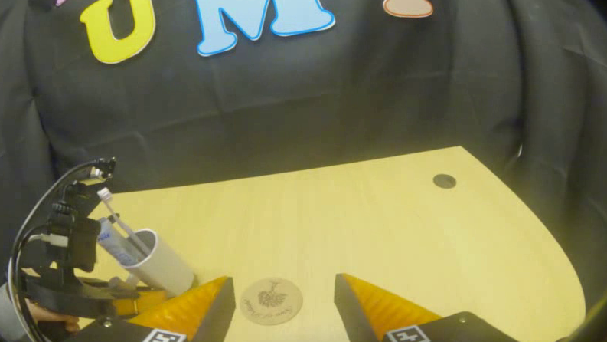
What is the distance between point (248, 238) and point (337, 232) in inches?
6.44

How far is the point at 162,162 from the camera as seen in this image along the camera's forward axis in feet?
2.336

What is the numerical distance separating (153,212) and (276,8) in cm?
66.0

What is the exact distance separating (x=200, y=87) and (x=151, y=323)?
65.8 cm

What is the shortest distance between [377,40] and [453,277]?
0.573 meters

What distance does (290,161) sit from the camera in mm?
691

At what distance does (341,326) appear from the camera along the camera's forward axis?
10.07 inches

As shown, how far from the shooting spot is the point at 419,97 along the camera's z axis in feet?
1.888

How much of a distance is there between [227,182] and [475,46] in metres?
0.824

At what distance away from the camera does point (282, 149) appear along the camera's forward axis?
674mm

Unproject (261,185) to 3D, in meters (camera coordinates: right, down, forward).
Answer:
(-0.104, 0.042, 0.603)

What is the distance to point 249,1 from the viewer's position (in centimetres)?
46.2

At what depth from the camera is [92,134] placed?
0.636 meters

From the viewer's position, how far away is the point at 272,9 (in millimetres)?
471

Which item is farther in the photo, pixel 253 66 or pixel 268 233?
pixel 253 66

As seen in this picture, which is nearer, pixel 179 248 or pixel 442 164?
pixel 179 248

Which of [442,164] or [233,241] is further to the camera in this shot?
[442,164]

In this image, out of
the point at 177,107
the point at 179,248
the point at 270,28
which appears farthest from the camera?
the point at 177,107

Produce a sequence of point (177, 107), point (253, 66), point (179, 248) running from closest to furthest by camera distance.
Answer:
point (179, 248), point (253, 66), point (177, 107)

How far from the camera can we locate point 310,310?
286 mm

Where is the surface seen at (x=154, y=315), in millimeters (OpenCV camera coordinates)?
(-70, 80, 83)

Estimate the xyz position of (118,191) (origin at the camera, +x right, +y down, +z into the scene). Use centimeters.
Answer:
(-71.8, 9.3, 76.1)
